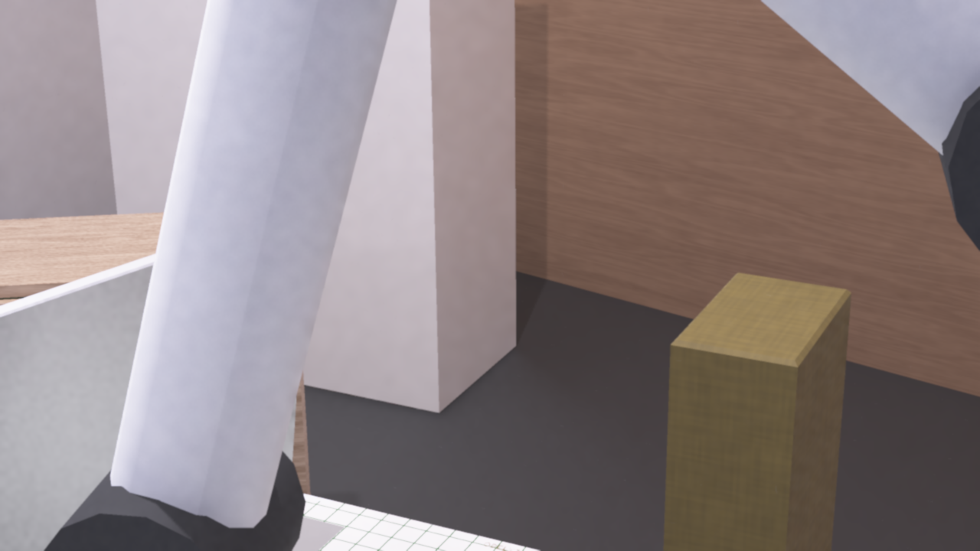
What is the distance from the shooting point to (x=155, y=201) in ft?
9.778

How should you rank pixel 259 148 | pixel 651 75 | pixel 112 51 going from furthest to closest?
1. pixel 651 75
2. pixel 112 51
3. pixel 259 148

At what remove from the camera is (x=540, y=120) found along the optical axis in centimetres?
335.5

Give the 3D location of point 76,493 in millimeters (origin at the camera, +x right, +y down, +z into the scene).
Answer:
(-206, 109, 790)

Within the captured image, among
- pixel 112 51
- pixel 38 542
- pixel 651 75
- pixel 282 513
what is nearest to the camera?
pixel 282 513

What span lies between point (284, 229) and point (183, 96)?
2.378 meters

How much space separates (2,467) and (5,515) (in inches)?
1.11

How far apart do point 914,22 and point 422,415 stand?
2388 millimetres

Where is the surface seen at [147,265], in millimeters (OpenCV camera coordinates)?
(-166, -5, 767)

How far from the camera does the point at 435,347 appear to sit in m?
2.809

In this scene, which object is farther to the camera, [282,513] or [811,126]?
[811,126]

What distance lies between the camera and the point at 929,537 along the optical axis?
2.439 metres

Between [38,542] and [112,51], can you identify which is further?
[112,51]

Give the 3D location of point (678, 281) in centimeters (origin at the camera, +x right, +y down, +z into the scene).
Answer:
(38.8, 1.2, 325.3)

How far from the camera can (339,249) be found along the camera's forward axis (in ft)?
9.280

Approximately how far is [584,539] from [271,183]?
1957mm

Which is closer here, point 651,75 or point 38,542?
point 38,542

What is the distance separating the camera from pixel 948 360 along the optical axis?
9.582 ft

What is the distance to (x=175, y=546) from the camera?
59.5cm

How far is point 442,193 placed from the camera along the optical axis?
8.967ft

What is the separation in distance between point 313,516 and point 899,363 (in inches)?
86.10

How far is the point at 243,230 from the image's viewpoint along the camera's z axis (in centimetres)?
55.8
